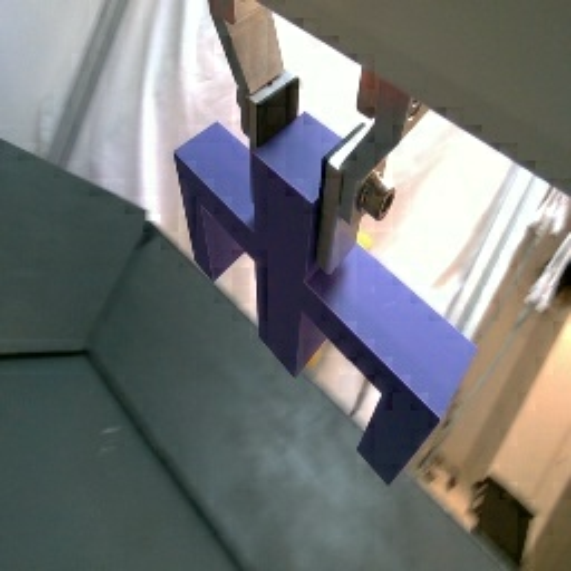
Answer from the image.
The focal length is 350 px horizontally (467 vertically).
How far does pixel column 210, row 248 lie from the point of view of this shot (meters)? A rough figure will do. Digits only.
0.21
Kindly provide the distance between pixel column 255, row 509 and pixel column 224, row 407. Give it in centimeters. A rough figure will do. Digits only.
11
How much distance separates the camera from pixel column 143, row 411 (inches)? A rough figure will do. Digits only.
19
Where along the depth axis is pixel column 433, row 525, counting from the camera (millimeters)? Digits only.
422
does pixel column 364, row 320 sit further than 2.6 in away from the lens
yes
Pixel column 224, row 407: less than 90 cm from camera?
yes
